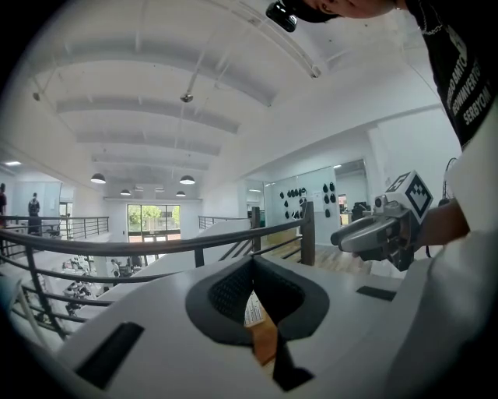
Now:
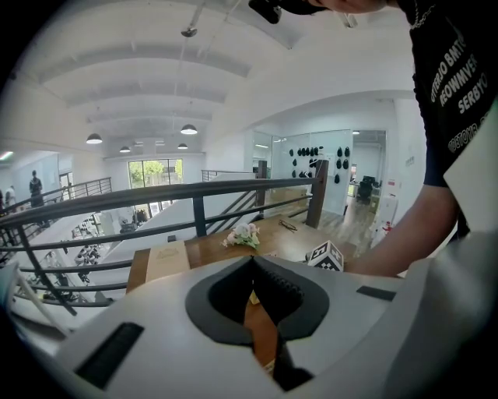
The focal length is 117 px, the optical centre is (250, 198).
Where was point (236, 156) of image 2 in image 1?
[231, 203]
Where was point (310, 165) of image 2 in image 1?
[301, 205]
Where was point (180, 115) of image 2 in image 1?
[179, 166]
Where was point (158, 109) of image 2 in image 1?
[159, 159]
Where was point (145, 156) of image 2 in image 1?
[144, 200]
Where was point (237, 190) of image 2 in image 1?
[234, 241]
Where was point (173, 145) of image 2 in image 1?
[172, 192]
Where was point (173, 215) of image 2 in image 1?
[171, 262]
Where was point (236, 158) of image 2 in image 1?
[231, 205]
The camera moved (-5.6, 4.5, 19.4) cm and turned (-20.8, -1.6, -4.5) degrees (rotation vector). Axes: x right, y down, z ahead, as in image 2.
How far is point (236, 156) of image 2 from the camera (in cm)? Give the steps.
Match in image 1: (231, 203)
Lens distortion: small
Corrected for the turn = (231, 203) rotated by (20.8, 1.6, 4.5) degrees = (235, 158)
Disparity in y = 158 - 156 = 2 px, too small to triangulate
Depth ~ 379.8 cm
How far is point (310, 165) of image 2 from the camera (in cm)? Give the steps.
Match in image 1: (301, 205)
Lens distortion: too large to triangulate
Depth ~ 354.4 cm
